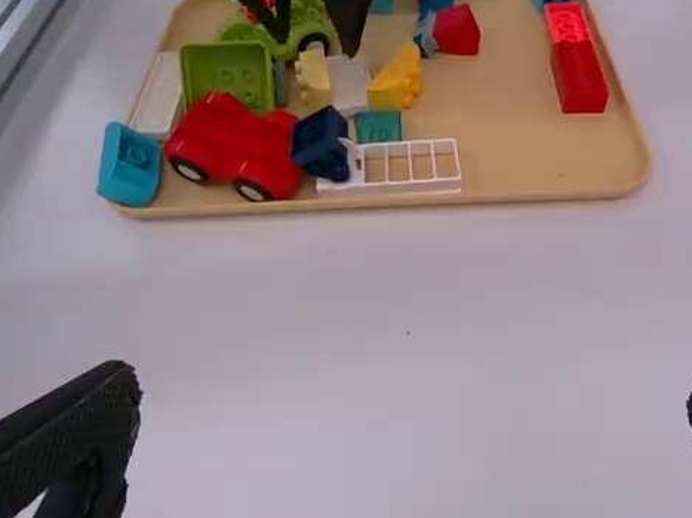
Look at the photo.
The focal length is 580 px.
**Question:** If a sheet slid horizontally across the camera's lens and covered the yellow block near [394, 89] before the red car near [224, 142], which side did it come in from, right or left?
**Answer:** Right.

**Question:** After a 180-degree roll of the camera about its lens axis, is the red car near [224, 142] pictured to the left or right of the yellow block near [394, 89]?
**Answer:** Right.

